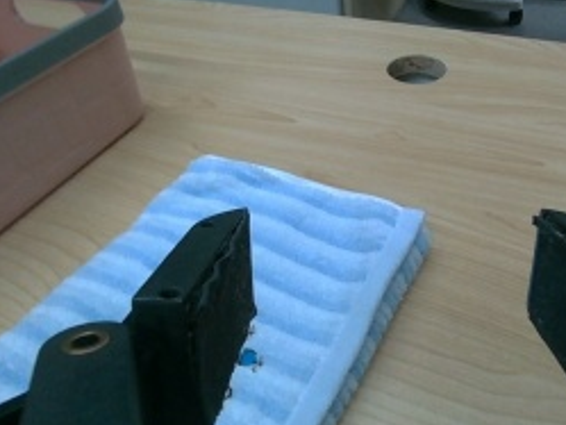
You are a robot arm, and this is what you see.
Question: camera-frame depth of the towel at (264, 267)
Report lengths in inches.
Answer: Depth: 9.8in.

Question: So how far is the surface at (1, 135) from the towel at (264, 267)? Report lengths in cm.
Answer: roughly 17.0cm

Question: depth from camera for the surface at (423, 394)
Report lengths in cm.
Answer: 20.3cm, roughly.

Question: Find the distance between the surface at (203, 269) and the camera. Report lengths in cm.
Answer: Estimated at 7.9cm.

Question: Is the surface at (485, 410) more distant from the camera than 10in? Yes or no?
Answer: No.

